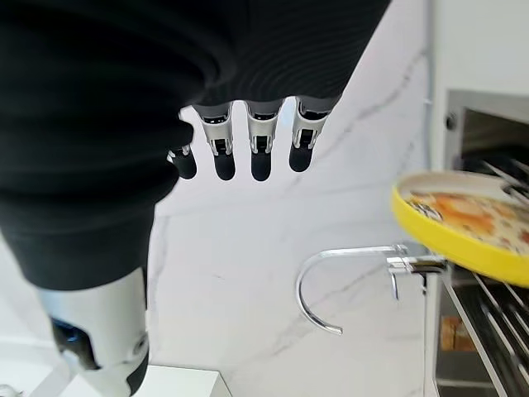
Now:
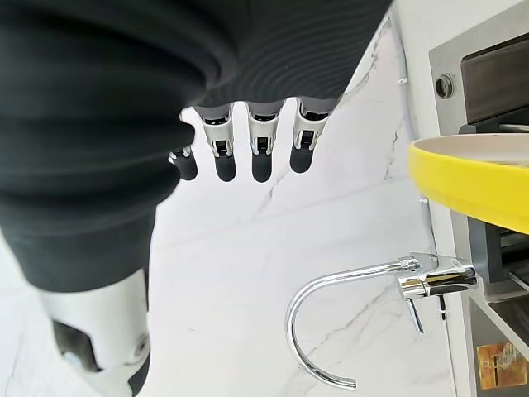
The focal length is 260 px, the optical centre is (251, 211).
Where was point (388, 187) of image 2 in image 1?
hidden
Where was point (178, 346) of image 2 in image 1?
[208, 287]
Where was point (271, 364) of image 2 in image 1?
[279, 310]
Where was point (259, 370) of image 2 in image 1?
[269, 313]
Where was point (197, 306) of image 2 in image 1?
[226, 259]
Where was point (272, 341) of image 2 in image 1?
[282, 293]
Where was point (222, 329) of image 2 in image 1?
[244, 279]
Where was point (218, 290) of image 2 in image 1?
[244, 249]
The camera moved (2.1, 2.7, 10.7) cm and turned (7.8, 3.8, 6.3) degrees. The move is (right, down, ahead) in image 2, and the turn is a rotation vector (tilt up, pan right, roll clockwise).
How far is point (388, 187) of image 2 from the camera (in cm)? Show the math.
Same point in image 1: hidden, so can't triangulate
Estimated depth ~ 47.7 cm
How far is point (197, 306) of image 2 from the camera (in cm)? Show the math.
Same point in image 1: (226, 259)
Lens distortion: small
With the camera's turn undone = (226, 259) rotated by (-7.8, -3.8, -6.3) degrees = (215, 301)
Shift in x = 215 - 197 = 18 px
Pixels from centre = 215 - 251 = -36 px
Depth = (focal length * move right - pixels from centre * move ahead) / shift = (260 * 2.1 - (-36) * 10.7) / 18 = (546 - (-385.2)) / 18 = 931.2 / 18 = 51.7 cm
